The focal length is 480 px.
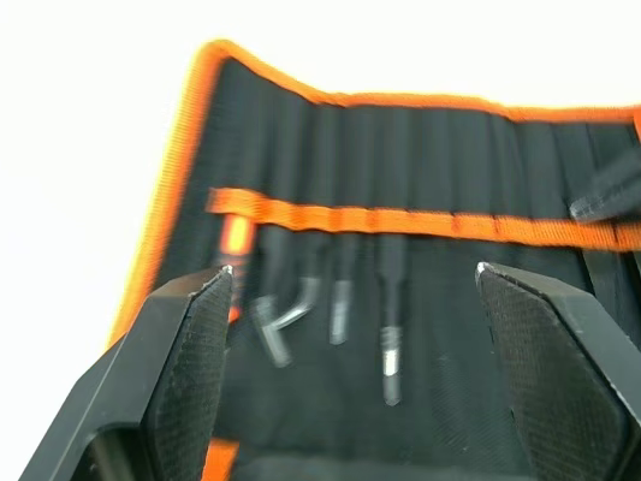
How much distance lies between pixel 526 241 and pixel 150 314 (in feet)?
0.521

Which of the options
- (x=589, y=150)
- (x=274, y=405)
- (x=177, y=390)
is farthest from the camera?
(x=589, y=150)

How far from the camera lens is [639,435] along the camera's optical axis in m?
0.054

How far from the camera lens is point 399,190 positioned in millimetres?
198

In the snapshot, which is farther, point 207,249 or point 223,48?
point 223,48

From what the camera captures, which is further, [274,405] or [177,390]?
[274,405]

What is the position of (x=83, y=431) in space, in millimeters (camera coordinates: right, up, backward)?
(-28, -23, -56)

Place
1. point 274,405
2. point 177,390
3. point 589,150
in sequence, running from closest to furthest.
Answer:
point 177,390 < point 274,405 < point 589,150

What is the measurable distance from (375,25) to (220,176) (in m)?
0.122

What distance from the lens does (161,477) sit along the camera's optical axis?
2.37 inches

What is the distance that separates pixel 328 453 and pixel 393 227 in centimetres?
8.6

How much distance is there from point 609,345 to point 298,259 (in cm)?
12.9

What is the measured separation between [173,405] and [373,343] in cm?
11.6

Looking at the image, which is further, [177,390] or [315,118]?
[315,118]

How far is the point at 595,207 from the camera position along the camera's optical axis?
183 millimetres

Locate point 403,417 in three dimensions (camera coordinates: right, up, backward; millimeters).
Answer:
(28, -60, -162)

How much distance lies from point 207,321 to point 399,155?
0.478 feet

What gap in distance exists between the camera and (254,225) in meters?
0.186

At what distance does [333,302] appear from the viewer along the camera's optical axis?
17.8cm

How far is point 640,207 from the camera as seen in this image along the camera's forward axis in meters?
0.171

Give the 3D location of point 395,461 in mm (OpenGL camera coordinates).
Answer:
(24, -72, -155)

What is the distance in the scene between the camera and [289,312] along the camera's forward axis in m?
0.176

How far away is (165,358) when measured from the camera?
0.063 m
